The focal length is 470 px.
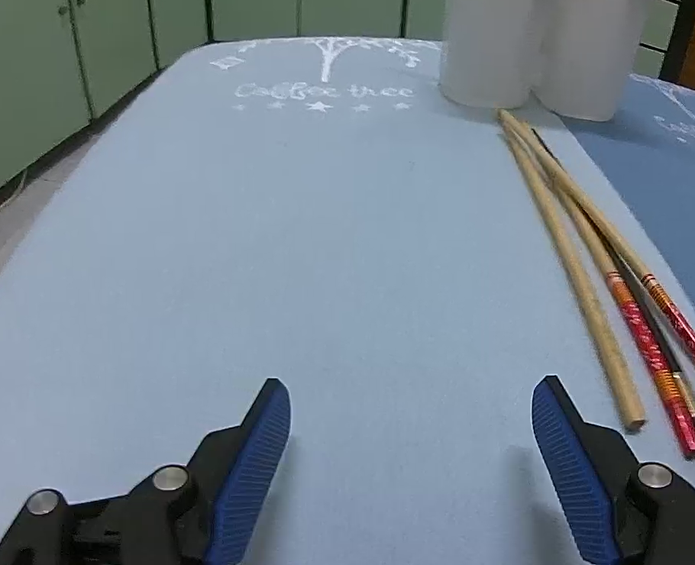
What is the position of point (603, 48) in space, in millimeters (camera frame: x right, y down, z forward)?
(177, -167, 265)

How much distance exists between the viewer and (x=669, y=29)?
134.7cm

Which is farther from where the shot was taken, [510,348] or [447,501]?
[510,348]

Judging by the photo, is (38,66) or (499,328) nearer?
(499,328)

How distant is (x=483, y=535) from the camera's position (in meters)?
0.113

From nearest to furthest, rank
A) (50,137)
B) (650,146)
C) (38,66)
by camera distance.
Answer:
(650,146) < (38,66) < (50,137)

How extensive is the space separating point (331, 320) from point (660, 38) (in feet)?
6.595

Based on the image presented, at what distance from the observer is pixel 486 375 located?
0.500ft

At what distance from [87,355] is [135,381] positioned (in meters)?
0.026

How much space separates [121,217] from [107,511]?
17.6cm

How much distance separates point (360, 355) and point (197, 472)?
0.278 ft

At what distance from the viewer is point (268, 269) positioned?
19.1cm

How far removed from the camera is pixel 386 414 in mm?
143

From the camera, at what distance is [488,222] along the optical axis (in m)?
0.212

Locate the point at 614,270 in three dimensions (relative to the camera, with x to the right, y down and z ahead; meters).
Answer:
(0.116, -0.004, 0.181)

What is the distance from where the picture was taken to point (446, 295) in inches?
7.05

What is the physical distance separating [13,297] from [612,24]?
15.47 inches

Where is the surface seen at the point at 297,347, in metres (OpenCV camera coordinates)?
(-0.018, 0.023, 0.163)

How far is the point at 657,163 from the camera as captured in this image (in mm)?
264

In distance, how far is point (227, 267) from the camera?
0.629ft

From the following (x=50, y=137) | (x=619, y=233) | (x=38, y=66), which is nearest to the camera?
(x=619, y=233)

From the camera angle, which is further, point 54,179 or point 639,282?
point 54,179

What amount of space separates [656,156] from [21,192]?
61.51 inches
